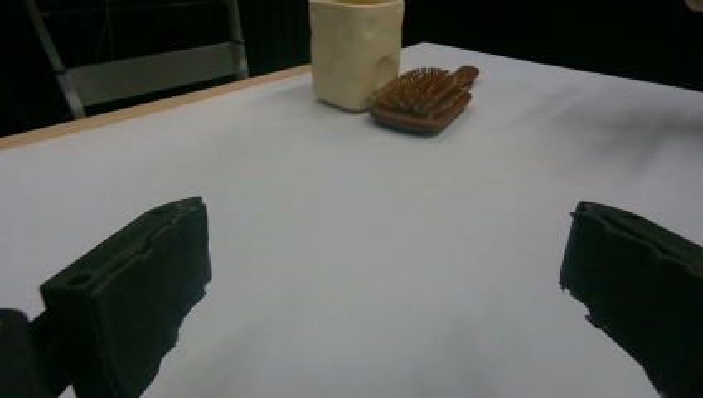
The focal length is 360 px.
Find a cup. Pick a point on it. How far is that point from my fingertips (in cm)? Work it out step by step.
Where the fingertips would meet: at (382, 223), depth: about 11.4 cm
Cup: at (355, 25), depth: about 35.1 cm
Forward = object depth - fingertip depth = 35.1 - 11.4 = 23.7 cm
Right of the fingertips: about -0.6 cm
Down from the fingertips: about -17.8 cm
Straight-line distance = sqrt(forward^2 + right^2 + down^2) = sqrt(23.7^2 + (-0.6)^2 + (-17.8)^2) = 29.6 cm
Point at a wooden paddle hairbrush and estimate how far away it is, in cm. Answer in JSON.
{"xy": [423, 98], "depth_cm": 36.2}
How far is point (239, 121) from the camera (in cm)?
38.5
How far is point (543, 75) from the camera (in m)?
0.542
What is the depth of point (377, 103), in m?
0.377
